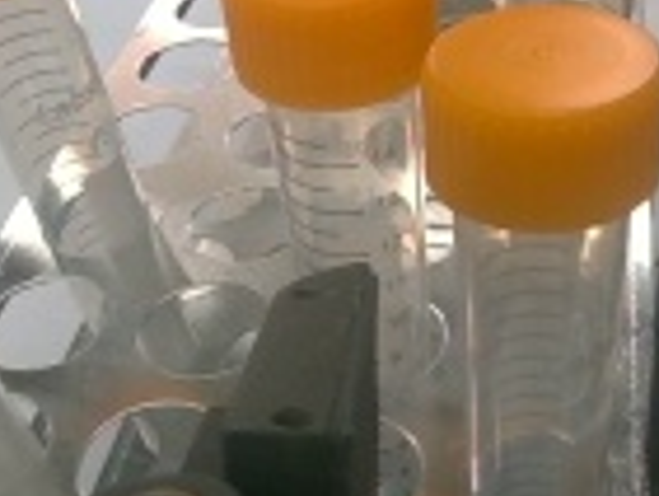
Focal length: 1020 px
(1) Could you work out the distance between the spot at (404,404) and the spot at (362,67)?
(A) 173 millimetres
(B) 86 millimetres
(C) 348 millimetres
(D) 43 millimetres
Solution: (D) 43 millimetres
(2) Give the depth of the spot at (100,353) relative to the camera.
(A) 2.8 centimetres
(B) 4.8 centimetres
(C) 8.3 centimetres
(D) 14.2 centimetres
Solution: (D) 14.2 centimetres
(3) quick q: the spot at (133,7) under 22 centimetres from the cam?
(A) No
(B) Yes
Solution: (A) No
